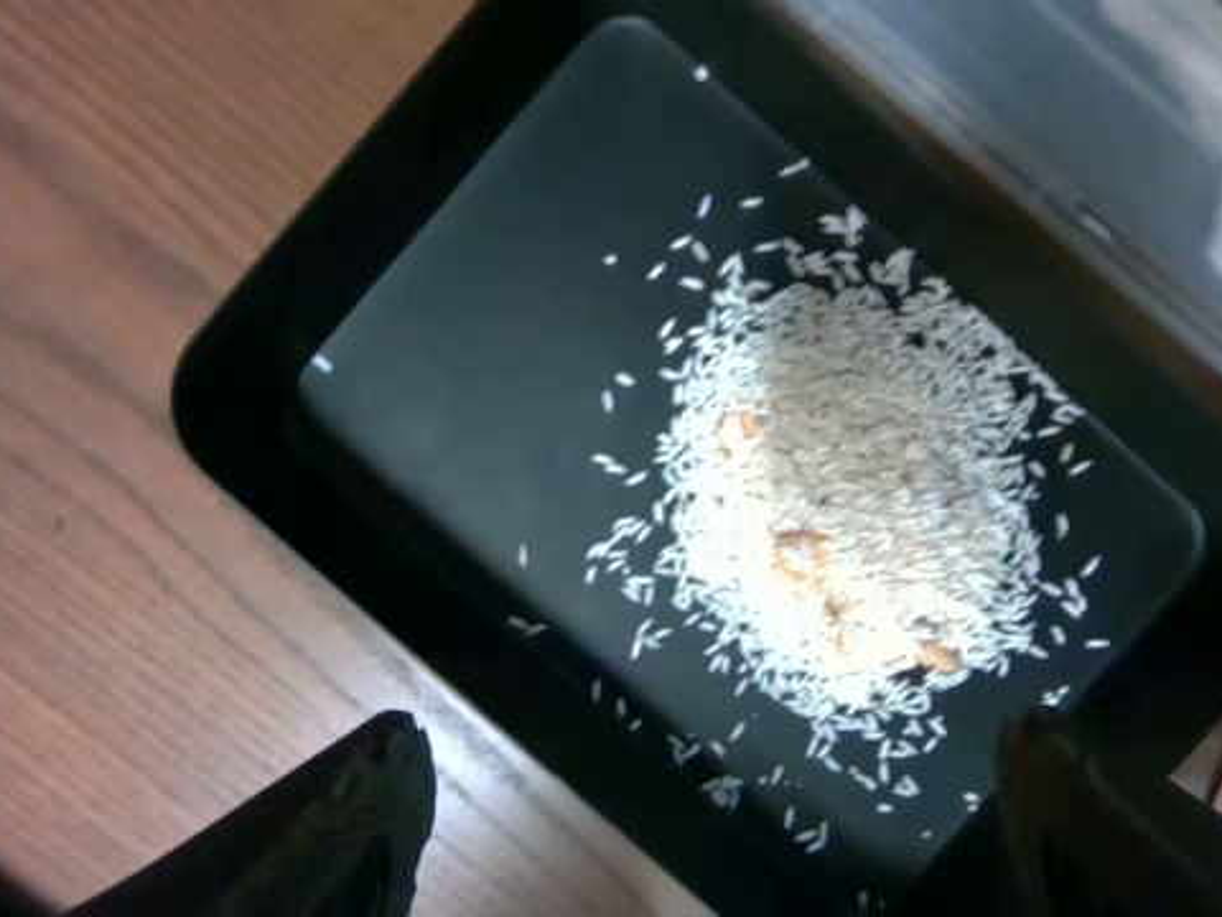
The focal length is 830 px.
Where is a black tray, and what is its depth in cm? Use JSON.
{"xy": [304, 447], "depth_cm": 25.3}
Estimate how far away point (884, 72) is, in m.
0.24
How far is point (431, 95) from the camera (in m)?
0.22
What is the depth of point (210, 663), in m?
0.26
